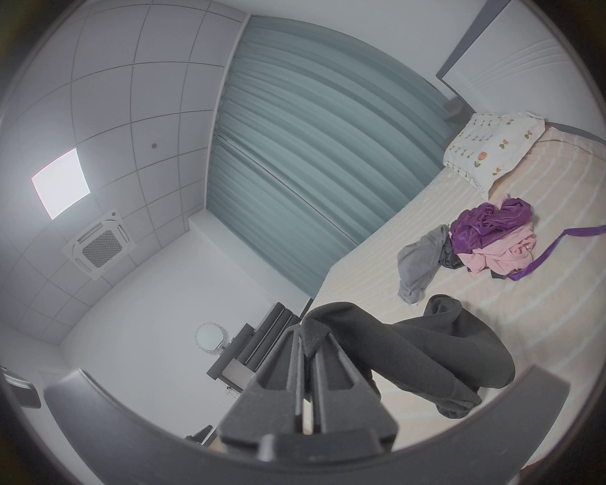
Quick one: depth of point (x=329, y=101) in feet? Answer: 4.0 ft.
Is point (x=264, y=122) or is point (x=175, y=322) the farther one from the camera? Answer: Point (x=175, y=322).
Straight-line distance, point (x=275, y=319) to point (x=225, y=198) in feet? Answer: 7.5 ft.
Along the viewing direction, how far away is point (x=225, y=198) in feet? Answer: 8.7 ft.
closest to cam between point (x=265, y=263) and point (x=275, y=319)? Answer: Point (x=275, y=319).
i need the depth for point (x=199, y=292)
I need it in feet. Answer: 8.5 ft.
